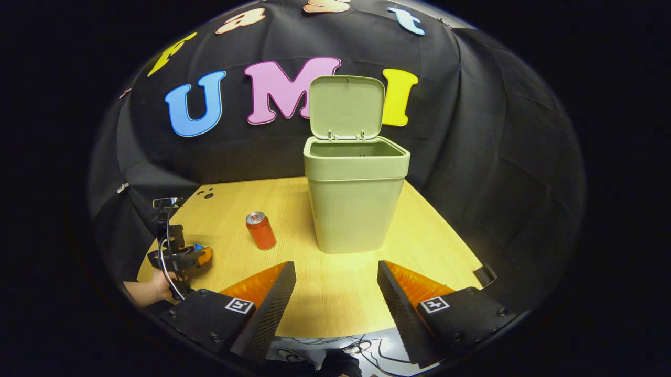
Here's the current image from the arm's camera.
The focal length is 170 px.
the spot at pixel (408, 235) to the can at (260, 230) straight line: 44 centimetres.
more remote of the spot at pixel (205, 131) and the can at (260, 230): The spot at pixel (205, 131).
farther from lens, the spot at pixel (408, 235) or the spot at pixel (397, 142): The spot at pixel (397, 142).
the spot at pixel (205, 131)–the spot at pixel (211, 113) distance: 10 centimetres.
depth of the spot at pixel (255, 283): 10 centimetres.
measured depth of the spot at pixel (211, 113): 45 centimetres.
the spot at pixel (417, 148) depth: 74 centimetres.
